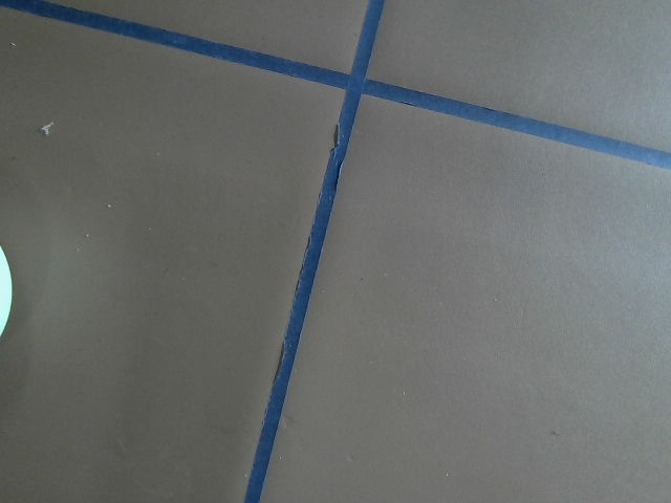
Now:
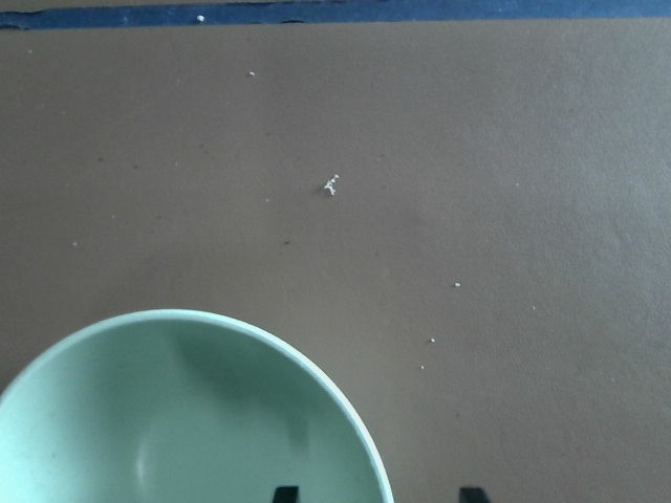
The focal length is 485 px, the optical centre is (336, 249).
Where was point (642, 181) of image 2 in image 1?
[229, 168]
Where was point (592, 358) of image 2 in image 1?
[175, 264]
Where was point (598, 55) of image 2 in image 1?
[224, 85]
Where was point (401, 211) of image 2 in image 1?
[85, 153]
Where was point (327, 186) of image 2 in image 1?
[43, 127]
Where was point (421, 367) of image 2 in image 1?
[77, 248]
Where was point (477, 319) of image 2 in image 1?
[116, 227]
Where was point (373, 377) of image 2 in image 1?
[48, 249]
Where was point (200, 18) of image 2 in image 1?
out of view
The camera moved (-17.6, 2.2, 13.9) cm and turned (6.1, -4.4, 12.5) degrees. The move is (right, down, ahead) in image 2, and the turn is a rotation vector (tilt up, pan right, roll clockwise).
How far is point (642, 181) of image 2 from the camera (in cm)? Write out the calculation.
In image 1: (229, 168)
Lens distortion: small
Corrected for the turn = (229, 168) rotated by (-6.1, 4.4, -12.5) degrees = (259, 241)
Shift in x = 259 − 642 = -383 px
Pixels from centre = 259 − 336 = -77 px
Depth = (focal length × move right − pixels from centre × move ahead) / shift = (485 × (-17.6) − (-77) × 13.9) / (-383) = (-8536 − (-1070.3)) / (-383) = -7465.7 / (-383) = 19.5 cm
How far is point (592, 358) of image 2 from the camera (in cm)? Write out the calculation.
In image 1: (175, 264)
Lens distortion: small
Corrected for the turn = (175, 264) rotated by (-6.1, 4.4, -12.5) degrees = (226, 345)
Shift in x = 226 − 592 = -366 px
Pixels from centre = 226 − 336 = -110 px
Depth = (focal length × move right − pixels from centre × move ahead) / shift = (485 × (-17.6) − (-110) × 13.9) / (-366) = (-8536 − (-1529)) / (-366) = -7007 / (-366) = 19.1 cm
